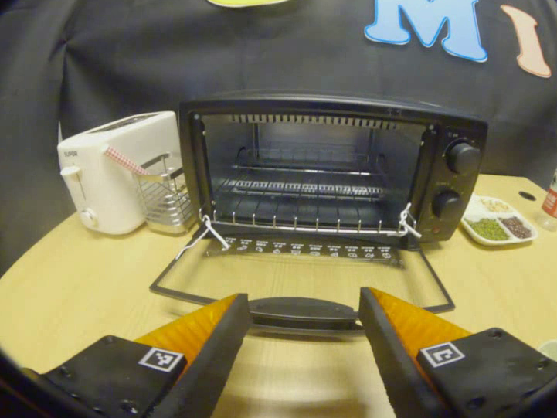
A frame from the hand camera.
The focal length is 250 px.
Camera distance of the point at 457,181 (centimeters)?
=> 24.1 centimeters.
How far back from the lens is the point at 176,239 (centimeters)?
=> 36.2 centimeters.
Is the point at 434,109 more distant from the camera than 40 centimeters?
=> Nope.
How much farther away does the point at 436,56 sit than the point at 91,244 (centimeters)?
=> 8.5 centimeters.
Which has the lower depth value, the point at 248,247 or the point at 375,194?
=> The point at 248,247.
